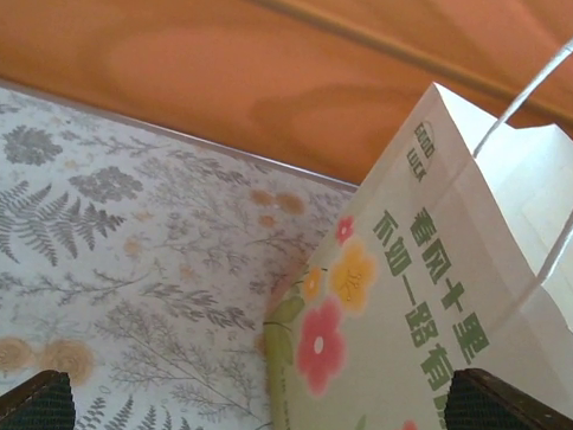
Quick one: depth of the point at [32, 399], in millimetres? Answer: 75 mm
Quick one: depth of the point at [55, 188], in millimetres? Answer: 443 mm
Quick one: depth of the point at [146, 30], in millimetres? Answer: 531 mm
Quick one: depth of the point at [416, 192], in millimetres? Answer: 266 mm
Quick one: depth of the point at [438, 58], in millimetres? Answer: 594 mm
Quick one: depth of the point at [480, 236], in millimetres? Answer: 212 mm
